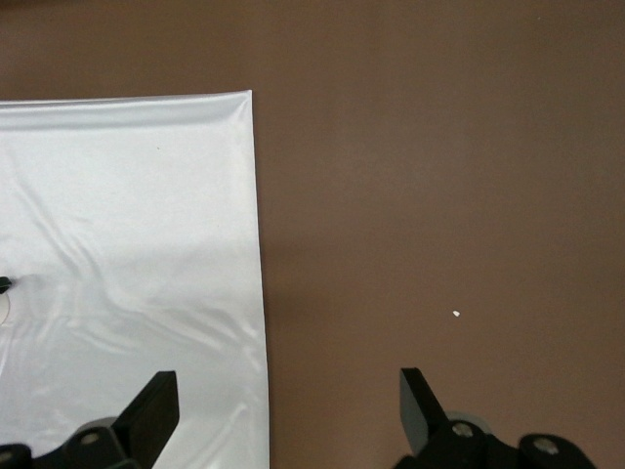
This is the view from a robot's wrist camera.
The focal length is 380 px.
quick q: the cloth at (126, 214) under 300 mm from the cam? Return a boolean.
false
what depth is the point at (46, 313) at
604 mm
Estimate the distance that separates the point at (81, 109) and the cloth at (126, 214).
172 mm
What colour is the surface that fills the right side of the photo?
Brown
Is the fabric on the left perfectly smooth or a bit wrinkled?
A bit wrinkled
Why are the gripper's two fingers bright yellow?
The gripper's fingers aren't yellow; they are black.
